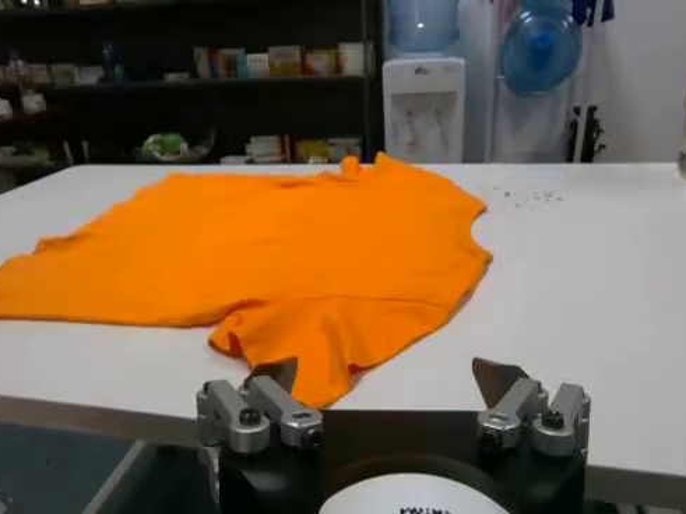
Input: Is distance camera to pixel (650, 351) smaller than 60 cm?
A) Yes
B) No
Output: A) Yes
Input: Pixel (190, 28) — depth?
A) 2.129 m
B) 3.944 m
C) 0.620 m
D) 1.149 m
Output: A) 2.129 m
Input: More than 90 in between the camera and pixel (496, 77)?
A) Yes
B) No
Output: B) No
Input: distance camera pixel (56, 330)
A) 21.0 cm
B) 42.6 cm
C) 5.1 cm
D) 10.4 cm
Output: B) 42.6 cm
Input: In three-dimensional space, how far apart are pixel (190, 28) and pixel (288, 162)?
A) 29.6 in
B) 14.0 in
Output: A) 29.6 in
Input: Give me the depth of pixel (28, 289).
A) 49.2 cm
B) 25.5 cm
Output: A) 49.2 cm
